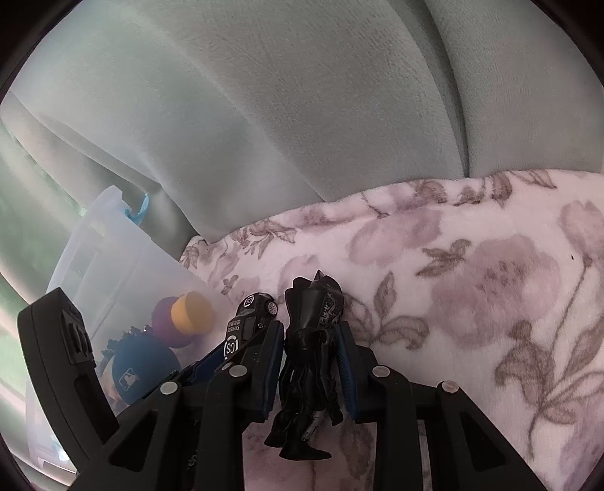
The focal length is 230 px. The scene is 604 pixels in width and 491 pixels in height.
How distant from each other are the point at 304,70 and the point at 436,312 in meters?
0.14

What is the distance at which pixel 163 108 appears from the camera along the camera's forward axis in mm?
127

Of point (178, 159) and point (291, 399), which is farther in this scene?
point (178, 159)

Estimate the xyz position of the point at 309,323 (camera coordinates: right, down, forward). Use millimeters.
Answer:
(2, 29, 114)

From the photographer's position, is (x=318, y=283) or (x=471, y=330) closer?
(x=471, y=330)

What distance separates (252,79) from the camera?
0.289 ft

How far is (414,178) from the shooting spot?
0.14 m

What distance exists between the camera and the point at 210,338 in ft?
0.68

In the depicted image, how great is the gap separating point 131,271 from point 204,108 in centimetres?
13.8

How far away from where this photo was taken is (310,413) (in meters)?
0.09

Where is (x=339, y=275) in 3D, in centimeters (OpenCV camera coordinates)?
(2.3, 0.7, 15.9)

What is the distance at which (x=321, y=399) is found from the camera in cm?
9.5

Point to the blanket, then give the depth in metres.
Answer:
[491,283], 0.089 metres

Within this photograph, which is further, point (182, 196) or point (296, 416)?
point (182, 196)

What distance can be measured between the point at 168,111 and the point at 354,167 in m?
0.15

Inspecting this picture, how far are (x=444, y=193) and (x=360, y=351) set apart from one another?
112 millimetres

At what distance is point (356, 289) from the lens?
0.14 meters

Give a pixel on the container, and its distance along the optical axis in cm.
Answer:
[113,264], 13.3 cm

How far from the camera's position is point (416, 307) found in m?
0.11
